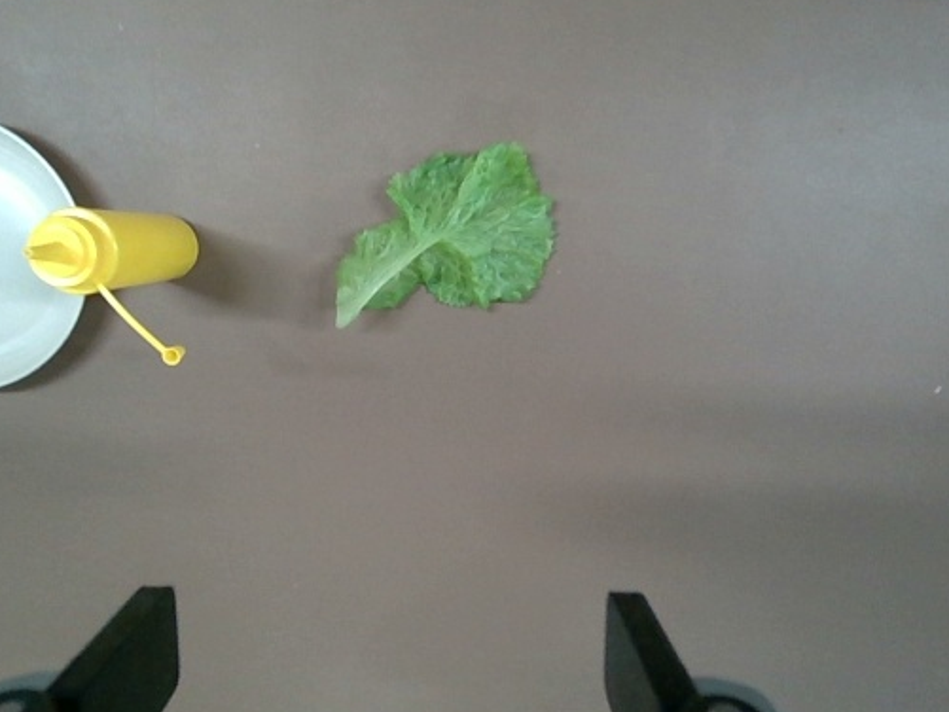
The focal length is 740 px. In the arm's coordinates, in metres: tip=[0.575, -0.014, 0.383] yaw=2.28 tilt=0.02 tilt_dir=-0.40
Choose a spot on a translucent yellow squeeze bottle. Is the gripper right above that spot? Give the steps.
Translucent yellow squeeze bottle: pixel (86, 252)
Spot straight below the gripper: (436, 357)
Offset right in the picture ~ -0.180 m
Offset up in the picture ~ 0.081 m
Picture right, in the arm's axes = (cos(yaw), sin(yaw)) = (cos(2.28), sin(2.28)) = (-0.651, 0.759)
Picture up, in the arm's axes = (-sin(yaw), cos(yaw)) = (-0.759, -0.651)
Move = offset right * picture right + offset up * picture up = -0.180 * (-0.651, 0.759) + 0.081 * (-0.759, -0.651) = (0.056, -0.189) m
Target = tip + move = (0.575, -0.014) + (0.056, -0.189) = (0.631, -0.203) m
Distance to move = sqrt(0.056**2 + (-0.189)**2) = 0.197 m
Lined up (within 0.02 m)? 0.197 >= 0.02, so no
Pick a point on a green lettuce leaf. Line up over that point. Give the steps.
Green lettuce leaf: pixel (472, 233)
Spot straight below the gripper: (436, 357)
Offset right in the picture ~ 0.027 m
Offset up in the picture ~ 0.090 m
Picture right, in the arm's axes = (cos(yaw), sin(yaw)) = (cos(2.28), sin(2.28)) = (-0.651, 0.759)
Picture up, in the arm's axes = (-sin(yaw), cos(yaw)) = (-0.759, -0.651)
Move = offset right * picture right + offset up * picture up = 0.027 * (-0.651, 0.759) + 0.090 * (-0.759, -0.651) = (-0.086, -0.038) m
Target = tip + move = (0.575, -0.014) + (-0.086, -0.038) = (0.489, -0.052) m
Distance to move = sqrt((-0.086)**2 + (-0.038)**2) = 0.094 m
Already lined up (within 0.02 m)? 0.094 >= 0.02, so no
